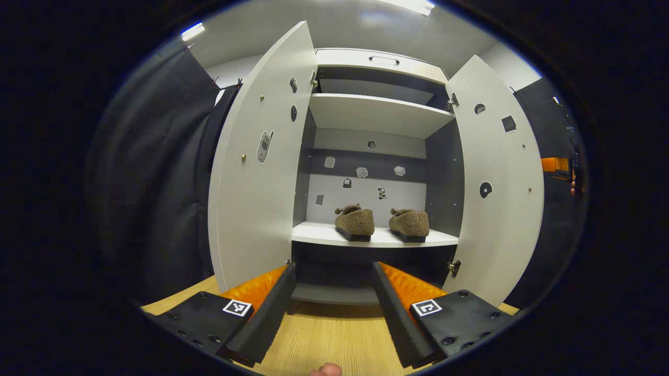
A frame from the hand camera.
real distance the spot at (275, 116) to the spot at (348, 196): 20.6 inches.
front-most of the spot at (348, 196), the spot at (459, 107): The spot at (459, 107).
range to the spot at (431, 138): 25.5 inches.
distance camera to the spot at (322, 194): 28.2 inches.
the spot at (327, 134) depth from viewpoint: 27.9 inches.
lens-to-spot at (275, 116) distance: 9.6 inches.
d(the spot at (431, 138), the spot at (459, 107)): 10.2 inches.
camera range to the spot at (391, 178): 27.9 inches.
